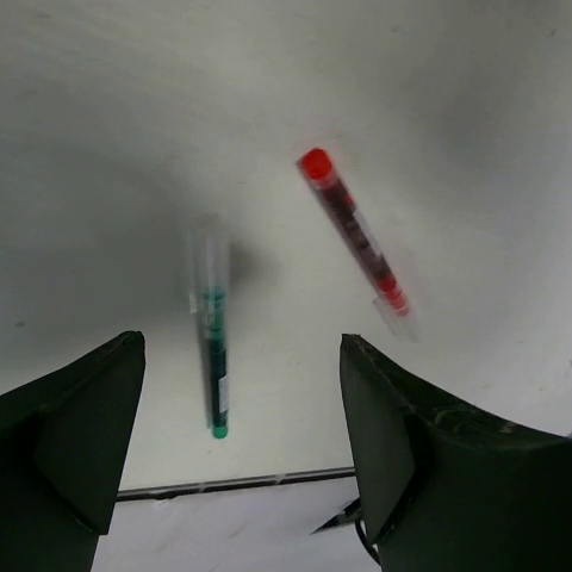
Prompt: Test item: indicate whether the red pen near (317, 167) is located left or right of the gripper.
1: right
2: left
Response: 1: right

Prompt: Would a 10 centimetres advance of the TCP along its approach vector fall short of the red pen near (317, 167)?
1: No
2: Yes
Response: 1: No

